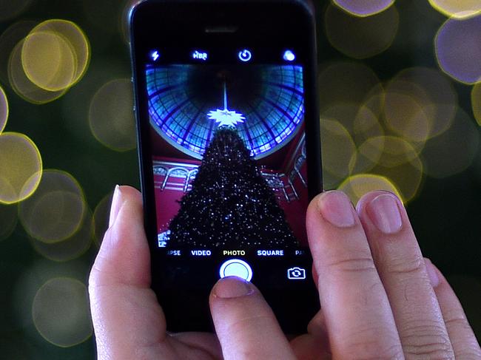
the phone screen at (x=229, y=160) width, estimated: 5 cm
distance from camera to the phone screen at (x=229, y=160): 24 cm
